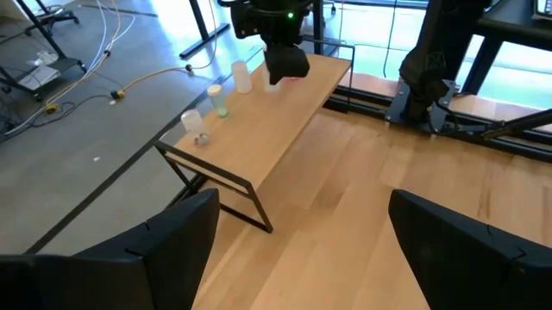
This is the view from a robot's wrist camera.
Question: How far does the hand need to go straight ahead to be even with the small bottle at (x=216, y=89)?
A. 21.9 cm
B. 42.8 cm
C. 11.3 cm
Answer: B

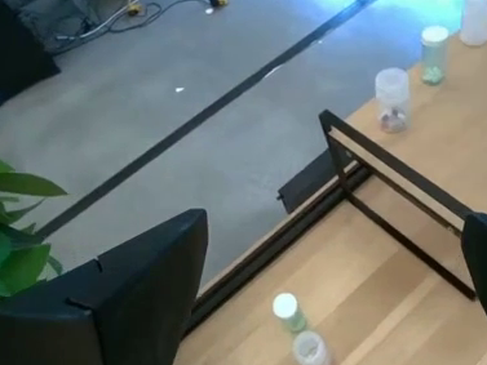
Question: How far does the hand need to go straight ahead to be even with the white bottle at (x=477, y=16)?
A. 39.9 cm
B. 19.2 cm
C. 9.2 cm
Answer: A

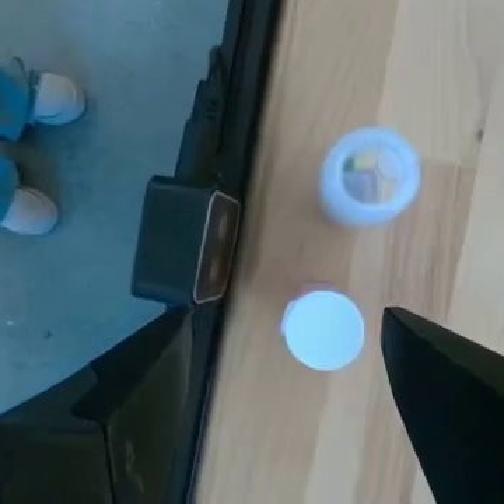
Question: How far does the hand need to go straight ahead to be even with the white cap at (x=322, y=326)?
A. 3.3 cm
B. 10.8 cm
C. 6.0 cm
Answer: A

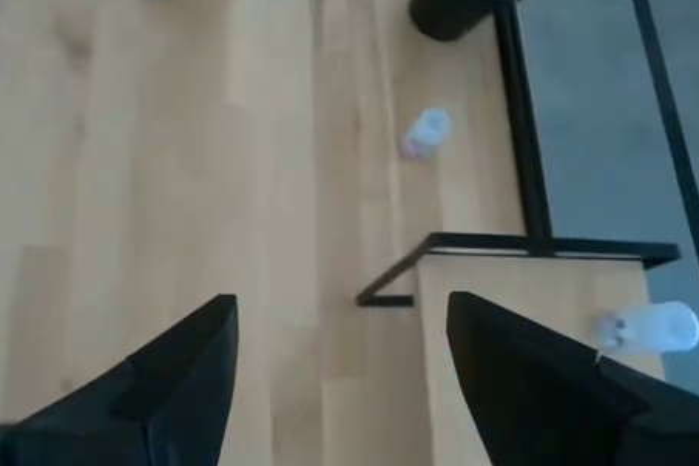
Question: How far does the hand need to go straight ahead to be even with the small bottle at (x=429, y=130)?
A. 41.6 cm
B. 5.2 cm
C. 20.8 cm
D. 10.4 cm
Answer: A

